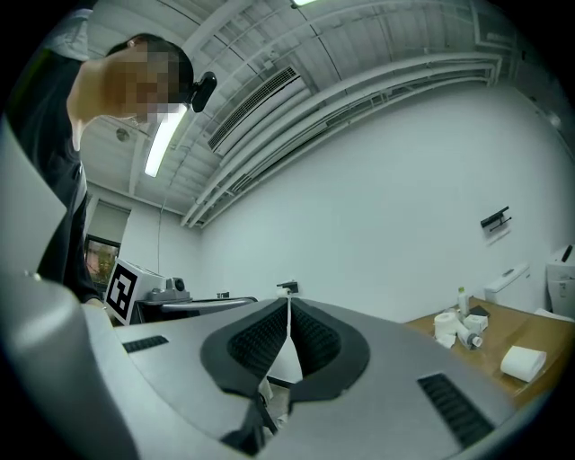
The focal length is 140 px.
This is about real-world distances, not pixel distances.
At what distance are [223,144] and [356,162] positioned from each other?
147.1 centimetres

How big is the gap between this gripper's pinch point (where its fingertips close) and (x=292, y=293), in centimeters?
116.9

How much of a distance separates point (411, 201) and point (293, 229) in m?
1.041

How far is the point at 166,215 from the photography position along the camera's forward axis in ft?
7.263

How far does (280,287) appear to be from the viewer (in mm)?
1179

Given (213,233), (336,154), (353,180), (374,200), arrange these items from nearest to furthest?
(374,200)
(353,180)
(336,154)
(213,233)

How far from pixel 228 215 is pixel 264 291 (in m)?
1.463

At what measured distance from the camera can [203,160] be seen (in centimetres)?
169.5

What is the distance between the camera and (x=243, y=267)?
5.391 feet

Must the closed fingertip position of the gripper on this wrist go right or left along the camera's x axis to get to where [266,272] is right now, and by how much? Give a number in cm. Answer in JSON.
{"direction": "left", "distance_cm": 23.4}

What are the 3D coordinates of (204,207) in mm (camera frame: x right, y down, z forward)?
(-1483, -397, 2137)

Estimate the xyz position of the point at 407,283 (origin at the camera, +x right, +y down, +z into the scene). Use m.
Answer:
(0.783, 0.350, 0.691)

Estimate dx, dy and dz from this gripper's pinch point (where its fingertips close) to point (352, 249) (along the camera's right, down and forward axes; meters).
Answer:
(0.493, 0.090, 0.867)

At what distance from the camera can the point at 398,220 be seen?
822 mm

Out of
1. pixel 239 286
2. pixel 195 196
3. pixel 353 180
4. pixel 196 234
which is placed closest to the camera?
pixel 353 180

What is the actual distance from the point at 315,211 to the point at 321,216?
82 millimetres

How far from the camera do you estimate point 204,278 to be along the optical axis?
2.225 meters

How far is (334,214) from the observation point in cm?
113.0

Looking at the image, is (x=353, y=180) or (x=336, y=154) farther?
(x=336, y=154)

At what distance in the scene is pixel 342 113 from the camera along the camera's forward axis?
1.197 m

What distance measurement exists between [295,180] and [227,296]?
176.1cm

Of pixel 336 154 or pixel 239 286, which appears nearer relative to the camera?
pixel 336 154

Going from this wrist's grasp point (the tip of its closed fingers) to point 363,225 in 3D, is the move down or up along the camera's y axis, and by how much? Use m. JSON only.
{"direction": "up", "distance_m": 0.089}

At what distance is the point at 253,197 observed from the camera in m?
1.884

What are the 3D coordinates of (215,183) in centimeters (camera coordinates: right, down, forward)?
(-104.4, -66.4, 172.5)

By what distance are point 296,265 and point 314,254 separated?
20.0 centimetres
